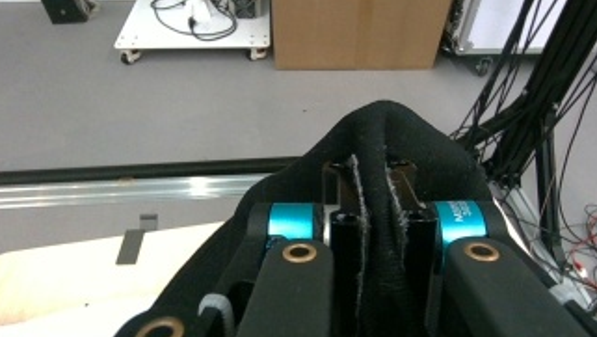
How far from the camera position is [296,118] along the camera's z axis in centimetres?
159.4

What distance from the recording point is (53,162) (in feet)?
4.625

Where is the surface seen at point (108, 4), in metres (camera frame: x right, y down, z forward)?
(-1.009, -0.875, 2.225)

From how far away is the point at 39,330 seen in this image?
38.1 cm

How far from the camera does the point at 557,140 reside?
1547 millimetres

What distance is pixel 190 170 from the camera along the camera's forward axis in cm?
137.9

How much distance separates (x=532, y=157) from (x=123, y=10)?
2069 mm

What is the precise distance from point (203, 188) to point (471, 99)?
117.2 cm

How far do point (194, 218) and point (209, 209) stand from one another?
53 mm

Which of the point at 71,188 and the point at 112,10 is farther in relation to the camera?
the point at 112,10

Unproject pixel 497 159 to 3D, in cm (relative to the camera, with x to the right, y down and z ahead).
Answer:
(66.5, -3.1, 130.7)

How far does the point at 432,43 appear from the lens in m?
1.747

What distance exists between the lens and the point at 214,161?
1.424 m

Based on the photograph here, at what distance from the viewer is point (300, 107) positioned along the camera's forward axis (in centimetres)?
164.3

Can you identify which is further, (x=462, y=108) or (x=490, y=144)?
(x=462, y=108)

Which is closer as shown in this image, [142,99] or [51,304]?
[51,304]

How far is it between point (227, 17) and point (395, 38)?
2.656ft
